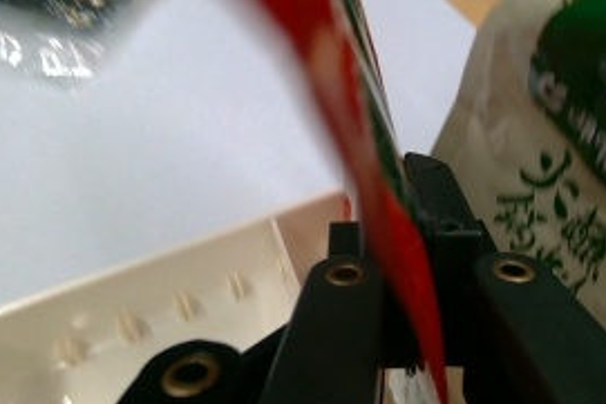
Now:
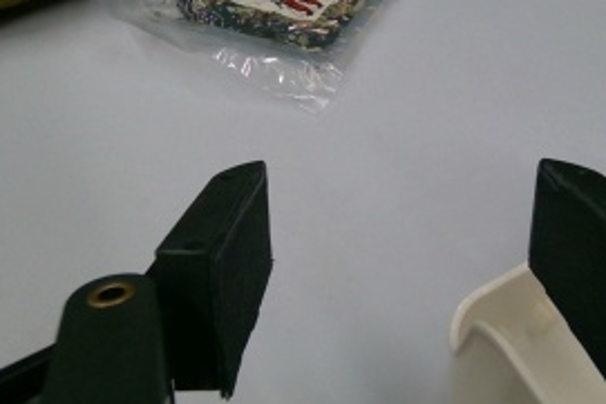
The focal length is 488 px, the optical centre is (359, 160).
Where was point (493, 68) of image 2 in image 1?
[253, 55]
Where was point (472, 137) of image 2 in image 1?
[189, 132]
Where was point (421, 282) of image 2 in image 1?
[57, 281]
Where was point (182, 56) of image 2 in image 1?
out of view
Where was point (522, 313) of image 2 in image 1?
[94, 326]
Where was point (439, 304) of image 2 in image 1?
hidden
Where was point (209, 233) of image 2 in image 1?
on the gripper
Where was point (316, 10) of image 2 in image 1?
out of view
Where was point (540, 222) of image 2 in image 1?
on the gripper
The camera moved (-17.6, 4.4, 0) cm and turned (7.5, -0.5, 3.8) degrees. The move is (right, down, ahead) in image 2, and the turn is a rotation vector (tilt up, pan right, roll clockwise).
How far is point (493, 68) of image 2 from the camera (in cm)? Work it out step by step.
Match in image 1: (253, 55)
Lens distortion: small
With the camera's turn undone = (253, 55) rotated by (-7.5, 0.5, -3.8) degrees = (255, 127)
Shift in x = 255 − 493 = -238 px
Pixels from centre = 255 − 359 = -104 px
Depth = (focal length × move right − pixels from centre × move ahead) ÷ shift = (488 × (-17.6) − (-104) × 0) ÷ (-238) = (-8588.8 − 0) ÷ (-238) = -8588.8 ÷ (-238) = 36.1 cm
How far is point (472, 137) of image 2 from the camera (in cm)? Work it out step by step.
Match in image 1: (189, 132)
Lens distortion: small
With the camera's turn undone = (189, 132) rotated by (-7.5, 0.5, -3.8) degrees = (194, 207)
Shift in x = 194 − 472 = -278 px
Pixels from centre = 194 − 359 = -165 px
Depth = (focal length × move right − pixels from centre × move ahead) ÷ shift = (488 × (-17.6) − (-165) × 0) ÷ (-278) = (-8588.8 − 0) ÷ (-278) = -8588.8 ÷ (-278) = 30.9 cm
